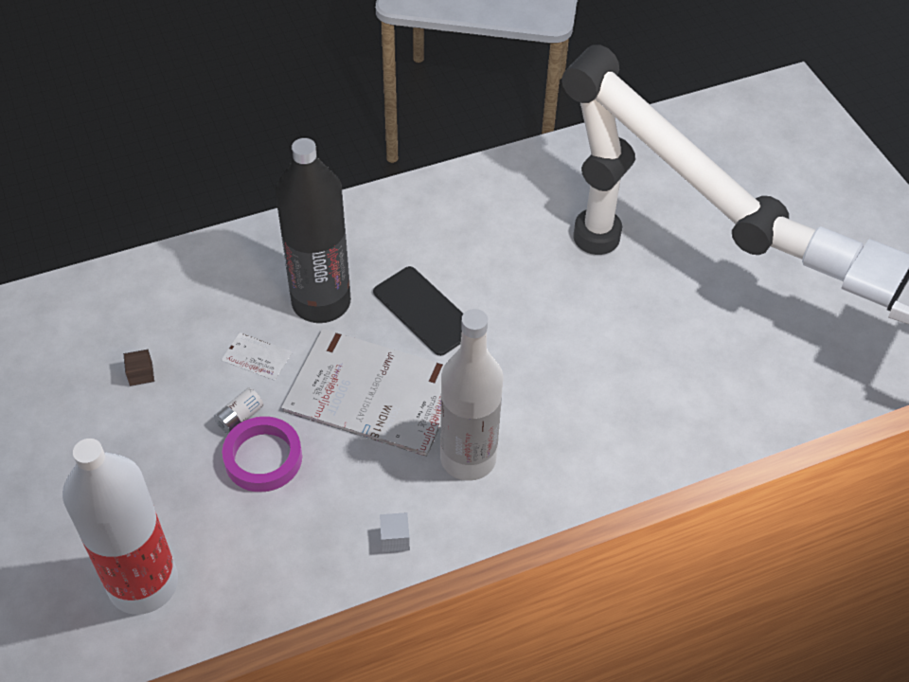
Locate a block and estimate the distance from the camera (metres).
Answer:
(395, 532), 1.556 metres

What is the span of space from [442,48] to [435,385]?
6.043 ft

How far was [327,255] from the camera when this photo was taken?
5.523 feet

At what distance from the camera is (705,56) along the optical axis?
11.002 feet

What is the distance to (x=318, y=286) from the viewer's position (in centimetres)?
172.9

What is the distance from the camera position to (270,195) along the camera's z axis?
3.023 m

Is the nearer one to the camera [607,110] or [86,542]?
[86,542]

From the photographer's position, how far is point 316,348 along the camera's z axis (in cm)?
175.8

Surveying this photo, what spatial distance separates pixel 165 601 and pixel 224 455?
0.207 metres

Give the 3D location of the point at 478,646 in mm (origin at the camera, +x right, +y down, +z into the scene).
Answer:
(19, 245, 994)

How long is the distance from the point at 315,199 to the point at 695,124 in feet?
2.479

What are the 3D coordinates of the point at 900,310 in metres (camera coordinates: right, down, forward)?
(0.549, -0.038, 1.528)

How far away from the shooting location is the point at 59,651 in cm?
149.4

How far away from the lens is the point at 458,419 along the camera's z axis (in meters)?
1.530

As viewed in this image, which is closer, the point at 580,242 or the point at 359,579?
the point at 359,579

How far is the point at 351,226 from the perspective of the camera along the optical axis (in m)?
1.909

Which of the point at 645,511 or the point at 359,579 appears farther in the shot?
the point at 359,579

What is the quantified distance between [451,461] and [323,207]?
370 millimetres
